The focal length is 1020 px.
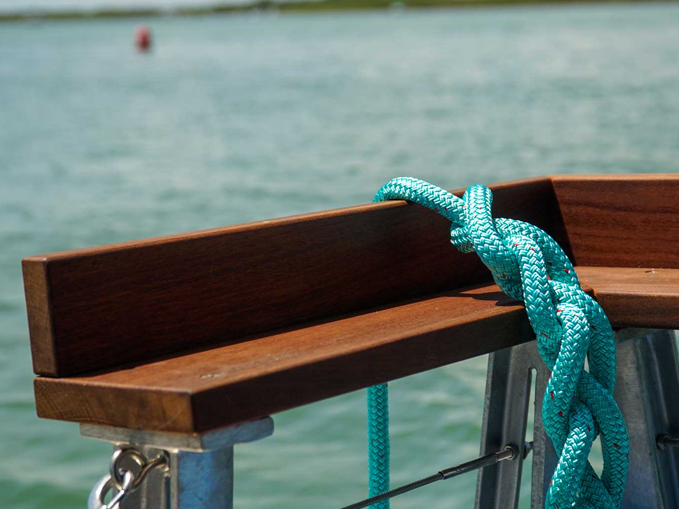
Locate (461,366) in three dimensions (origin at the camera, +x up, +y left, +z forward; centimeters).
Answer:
(-57, -63, 519)

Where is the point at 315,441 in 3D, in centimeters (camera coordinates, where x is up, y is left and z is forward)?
(-85, 11, 463)

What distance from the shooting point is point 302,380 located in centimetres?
92

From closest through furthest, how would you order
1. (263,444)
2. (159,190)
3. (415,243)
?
(415,243), (263,444), (159,190)

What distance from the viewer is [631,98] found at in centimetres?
1801

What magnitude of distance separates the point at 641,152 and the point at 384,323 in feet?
38.0

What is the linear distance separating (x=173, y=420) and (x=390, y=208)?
510 millimetres

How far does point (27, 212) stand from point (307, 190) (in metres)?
2.87

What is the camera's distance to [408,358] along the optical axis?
3.34 feet

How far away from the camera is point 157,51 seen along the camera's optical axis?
1869 inches

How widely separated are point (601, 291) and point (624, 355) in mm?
166

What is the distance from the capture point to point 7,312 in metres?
7.02

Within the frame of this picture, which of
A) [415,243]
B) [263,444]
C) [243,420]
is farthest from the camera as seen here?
[263,444]

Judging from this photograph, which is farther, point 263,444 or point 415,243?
point 263,444

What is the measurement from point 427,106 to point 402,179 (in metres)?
17.8

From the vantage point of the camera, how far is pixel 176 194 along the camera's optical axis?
11007mm

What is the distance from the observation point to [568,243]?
1.53 m

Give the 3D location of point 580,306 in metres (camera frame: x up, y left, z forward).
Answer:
(-0.06, -0.27, 1.13)

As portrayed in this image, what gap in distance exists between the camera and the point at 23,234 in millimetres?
9280

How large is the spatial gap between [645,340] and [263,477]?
3.09 meters

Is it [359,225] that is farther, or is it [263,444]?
[263,444]

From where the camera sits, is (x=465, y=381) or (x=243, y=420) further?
(x=465, y=381)

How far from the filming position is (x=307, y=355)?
970mm
